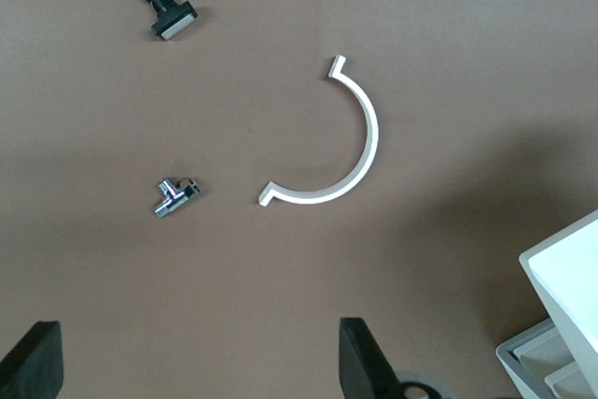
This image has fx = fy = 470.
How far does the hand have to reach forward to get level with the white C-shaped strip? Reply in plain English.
Along where the gripper points, the separation between its tips and the white C-shaped strip is 388 millimetres.

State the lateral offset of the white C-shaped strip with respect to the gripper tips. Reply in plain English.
The TCP must translate sideways to align with the white C-shaped strip, by 137 millimetres right.

